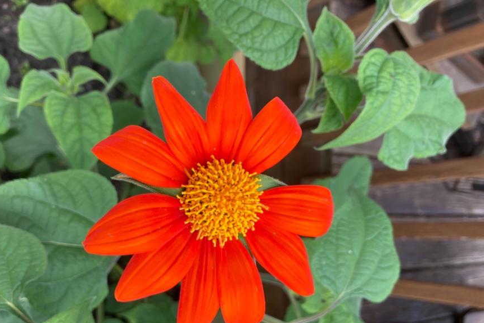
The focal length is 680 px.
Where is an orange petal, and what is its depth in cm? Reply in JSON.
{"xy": [199, 294], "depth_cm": 19.2}
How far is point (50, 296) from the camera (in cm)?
22.1
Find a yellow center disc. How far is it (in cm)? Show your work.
Position in the image: (221, 201)
Edges: (221, 159), (221, 246)
Apparent size = 246 - 159 = 87 px
True size: about 2.5 cm
Distance from the camera = focal length * true size / apparent size = 680 * 2.5 / 87 = 19.5 cm
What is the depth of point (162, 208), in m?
0.191
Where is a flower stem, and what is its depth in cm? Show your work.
Position in the image: (374, 31)
Edges: (355, 55), (391, 12)
Apparent size = sqrt((391 - 355)^2 + (55 - 12)^2) = 56 px
True size: about 1.8 cm
Distance from the camera = focal length * true size / apparent size = 680 * 1.8 / 56 = 21.9 cm
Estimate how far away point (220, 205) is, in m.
0.194
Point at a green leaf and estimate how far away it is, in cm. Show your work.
Position in the image: (46, 224)
Edges: (35, 178), (93, 305)
Apparent size = sqrt((93 - 35)^2 + (305 - 178)^2) = 140 px
True size: about 4.5 cm
Distance from the camera = focal length * true size / apparent size = 680 * 4.5 / 140 = 21.9 cm
